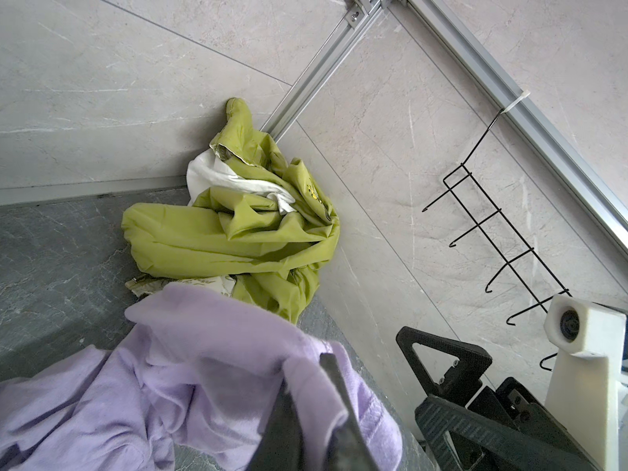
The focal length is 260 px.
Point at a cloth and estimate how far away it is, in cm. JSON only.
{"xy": [208, 172], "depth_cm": 41.6}
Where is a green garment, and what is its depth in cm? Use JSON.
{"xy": [231, 234], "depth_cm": 34.8}
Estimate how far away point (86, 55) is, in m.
0.260
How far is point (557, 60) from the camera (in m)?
0.388
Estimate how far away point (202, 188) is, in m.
0.425
